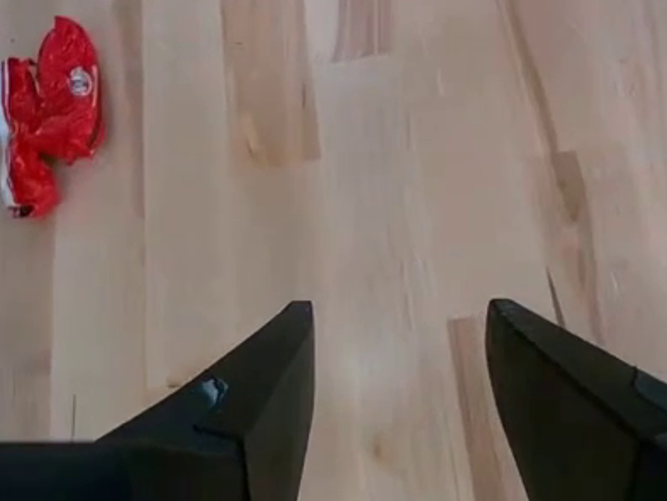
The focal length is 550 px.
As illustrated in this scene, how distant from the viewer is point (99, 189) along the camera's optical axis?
0.271 meters

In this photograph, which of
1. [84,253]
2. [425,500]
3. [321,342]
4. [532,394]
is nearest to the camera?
[532,394]

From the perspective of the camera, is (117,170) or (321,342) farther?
(117,170)

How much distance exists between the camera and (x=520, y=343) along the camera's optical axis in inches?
3.44

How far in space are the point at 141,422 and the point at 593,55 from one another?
24.6 centimetres

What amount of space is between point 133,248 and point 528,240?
176 millimetres

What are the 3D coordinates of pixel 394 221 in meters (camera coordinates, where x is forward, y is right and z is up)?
(0.238, 0.027, 0.013)

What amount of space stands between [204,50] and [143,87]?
1.41 inches

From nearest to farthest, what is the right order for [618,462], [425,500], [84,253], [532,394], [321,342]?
[618,462] → [532,394] → [425,500] → [321,342] → [84,253]

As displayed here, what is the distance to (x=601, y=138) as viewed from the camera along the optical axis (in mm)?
228

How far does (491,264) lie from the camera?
0.740 feet

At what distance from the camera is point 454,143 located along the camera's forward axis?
9.48 inches

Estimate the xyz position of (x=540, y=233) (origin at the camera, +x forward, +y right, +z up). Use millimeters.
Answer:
(225, 86, 7)

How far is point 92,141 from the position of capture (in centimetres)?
26.8

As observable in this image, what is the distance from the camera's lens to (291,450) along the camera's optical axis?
8.3 cm

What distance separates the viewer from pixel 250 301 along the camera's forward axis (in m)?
0.242

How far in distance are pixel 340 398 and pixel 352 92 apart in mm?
137

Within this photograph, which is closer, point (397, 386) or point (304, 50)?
point (397, 386)

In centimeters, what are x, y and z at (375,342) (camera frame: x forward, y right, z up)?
(22.8, 1.8, -3.7)

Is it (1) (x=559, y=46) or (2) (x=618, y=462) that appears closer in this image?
(2) (x=618, y=462)

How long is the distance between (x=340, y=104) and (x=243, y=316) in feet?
0.348

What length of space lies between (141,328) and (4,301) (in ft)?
0.237

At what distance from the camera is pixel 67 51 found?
275 mm
